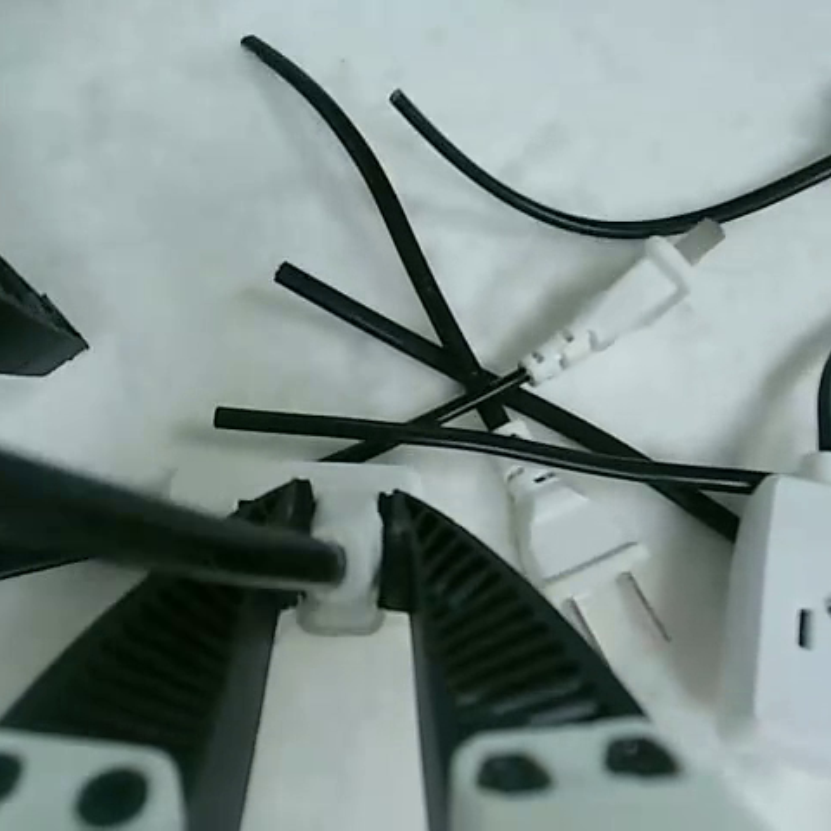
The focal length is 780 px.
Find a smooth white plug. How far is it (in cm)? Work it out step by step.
Position in the image: (655, 284)
Opposite edges: (554, 376), (714, 223)
Size in pixels = sqrt((714 - 554)**2 + (376 - 223)**2) = 221 px
Physical size ~ 5.4 cm
Depth = focal length * physical size / size in pixels = 780 * 5.4 / 221 = 19.1 cm
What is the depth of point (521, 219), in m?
0.19
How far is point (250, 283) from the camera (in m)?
0.18
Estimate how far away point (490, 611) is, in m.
0.10
